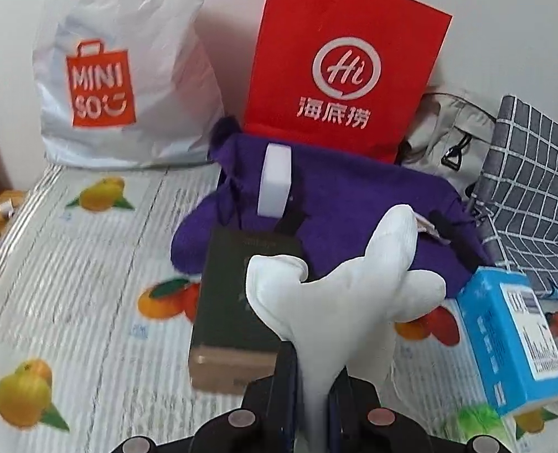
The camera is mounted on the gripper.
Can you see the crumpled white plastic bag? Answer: Yes.
